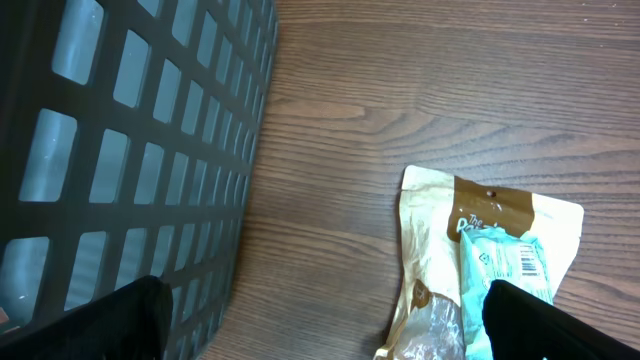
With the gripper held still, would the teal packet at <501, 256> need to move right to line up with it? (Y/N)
N
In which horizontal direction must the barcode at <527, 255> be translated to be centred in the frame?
left
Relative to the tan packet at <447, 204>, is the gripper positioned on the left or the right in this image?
left
